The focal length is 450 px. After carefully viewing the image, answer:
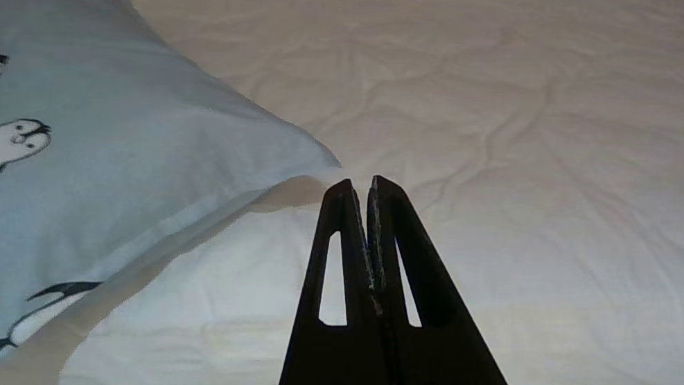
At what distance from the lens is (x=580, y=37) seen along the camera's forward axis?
917mm

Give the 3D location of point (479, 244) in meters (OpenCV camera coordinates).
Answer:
(0.146, 0.056, 0.479)

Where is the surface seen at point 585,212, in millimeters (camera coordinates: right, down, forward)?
(281, 24, 521)

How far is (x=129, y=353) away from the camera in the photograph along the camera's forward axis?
0.40m

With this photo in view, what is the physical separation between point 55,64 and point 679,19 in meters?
1.20

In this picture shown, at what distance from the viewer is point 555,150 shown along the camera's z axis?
608 mm

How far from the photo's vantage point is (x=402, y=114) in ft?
2.18

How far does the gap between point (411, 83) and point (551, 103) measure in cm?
21.9

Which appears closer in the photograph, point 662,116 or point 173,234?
point 173,234

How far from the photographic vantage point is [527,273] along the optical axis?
462 mm

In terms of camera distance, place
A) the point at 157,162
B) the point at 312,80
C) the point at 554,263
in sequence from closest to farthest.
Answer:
the point at 157,162 → the point at 554,263 → the point at 312,80

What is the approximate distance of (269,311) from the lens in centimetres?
41.9

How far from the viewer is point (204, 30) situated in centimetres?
87.2

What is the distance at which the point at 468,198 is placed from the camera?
1.735ft

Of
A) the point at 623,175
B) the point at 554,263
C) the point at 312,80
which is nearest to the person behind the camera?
the point at 554,263

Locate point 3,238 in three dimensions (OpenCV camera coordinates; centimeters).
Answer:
(-24.6, 3.3, 31.8)

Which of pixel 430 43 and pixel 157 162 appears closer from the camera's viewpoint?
pixel 157 162

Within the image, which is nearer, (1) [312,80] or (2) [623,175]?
(2) [623,175]

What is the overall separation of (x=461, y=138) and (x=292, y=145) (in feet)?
1.00

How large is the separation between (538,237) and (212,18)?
2.496 feet

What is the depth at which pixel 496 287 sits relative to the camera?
0.45 meters

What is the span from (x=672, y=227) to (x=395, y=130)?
0.35 m

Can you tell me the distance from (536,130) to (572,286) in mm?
266
